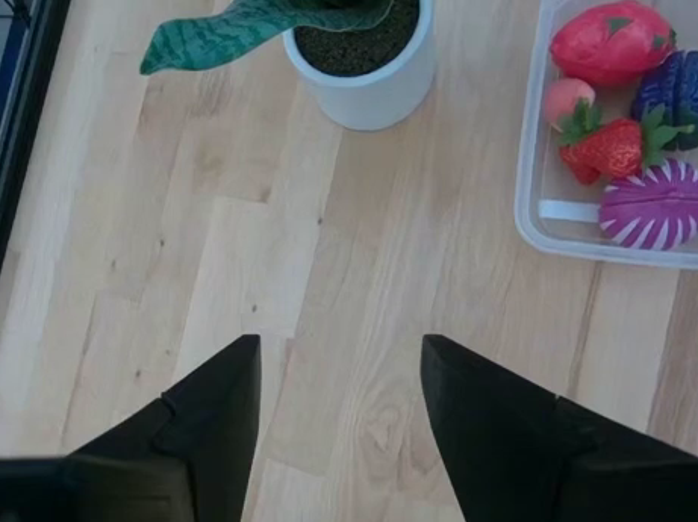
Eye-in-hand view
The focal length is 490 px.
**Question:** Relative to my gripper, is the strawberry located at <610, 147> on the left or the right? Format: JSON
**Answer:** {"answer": "right"}

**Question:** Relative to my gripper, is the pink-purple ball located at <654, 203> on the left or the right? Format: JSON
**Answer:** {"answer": "right"}

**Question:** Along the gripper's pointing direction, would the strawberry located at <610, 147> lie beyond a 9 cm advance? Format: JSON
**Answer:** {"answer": true}

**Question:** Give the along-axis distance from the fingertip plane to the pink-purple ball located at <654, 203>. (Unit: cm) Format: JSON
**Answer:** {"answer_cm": 17.6}

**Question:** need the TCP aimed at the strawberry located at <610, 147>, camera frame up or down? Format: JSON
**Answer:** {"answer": "up"}

